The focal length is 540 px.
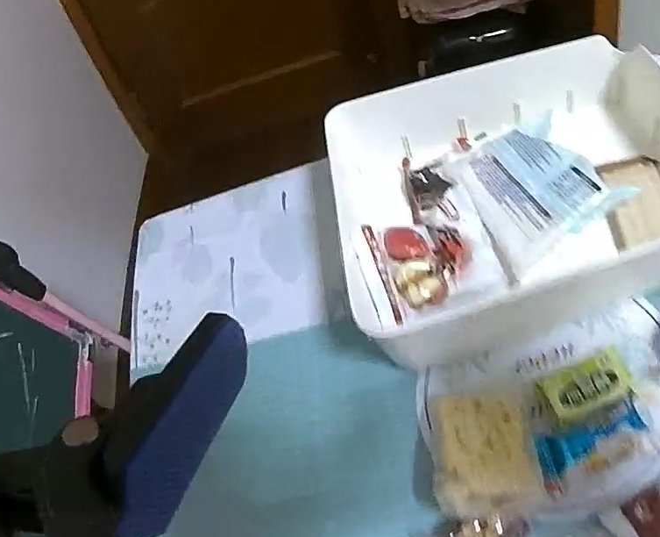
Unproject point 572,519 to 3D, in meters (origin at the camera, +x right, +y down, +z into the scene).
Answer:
(0.149, 0.176, 0.308)

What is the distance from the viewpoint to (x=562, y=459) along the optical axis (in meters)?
0.322

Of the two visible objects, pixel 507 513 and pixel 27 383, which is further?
pixel 27 383

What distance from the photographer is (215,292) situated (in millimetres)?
520

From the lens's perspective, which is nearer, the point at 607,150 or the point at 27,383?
the point at 607,150

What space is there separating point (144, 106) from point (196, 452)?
1.687 meters

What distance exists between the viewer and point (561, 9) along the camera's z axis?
0.923m

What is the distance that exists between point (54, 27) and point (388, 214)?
1238 millimetres

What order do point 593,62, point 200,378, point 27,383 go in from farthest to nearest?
point 27,383 > point 593,62 > point 200,378

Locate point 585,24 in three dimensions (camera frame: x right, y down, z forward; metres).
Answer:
(0.468, -0.452, 0.848)

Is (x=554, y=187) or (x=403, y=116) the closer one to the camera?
(x=554, y=187)

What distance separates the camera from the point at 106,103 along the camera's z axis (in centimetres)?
148.5

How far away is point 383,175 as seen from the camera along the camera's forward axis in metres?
0.531

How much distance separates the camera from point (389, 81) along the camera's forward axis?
156.6cm

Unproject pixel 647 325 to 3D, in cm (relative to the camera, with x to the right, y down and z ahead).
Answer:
(23.8, 5.3, 36.1)

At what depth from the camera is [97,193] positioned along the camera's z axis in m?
1.373

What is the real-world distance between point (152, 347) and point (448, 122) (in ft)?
1.191

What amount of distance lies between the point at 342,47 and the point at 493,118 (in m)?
1.131

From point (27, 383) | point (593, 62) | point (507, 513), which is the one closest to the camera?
point (507, 513)

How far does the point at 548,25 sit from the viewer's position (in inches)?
40.06

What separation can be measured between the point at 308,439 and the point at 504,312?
180 mm

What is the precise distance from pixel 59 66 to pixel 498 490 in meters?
1.415

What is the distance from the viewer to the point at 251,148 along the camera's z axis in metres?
1.691
